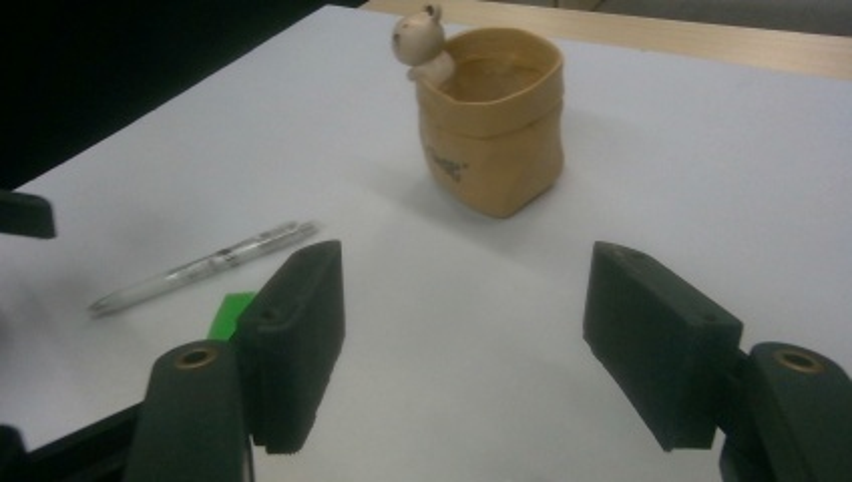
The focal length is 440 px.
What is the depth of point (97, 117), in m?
0.627
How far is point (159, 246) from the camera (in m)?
0.299
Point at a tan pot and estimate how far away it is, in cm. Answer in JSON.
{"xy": [493, 121], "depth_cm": 20.0}
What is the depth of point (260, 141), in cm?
36.3
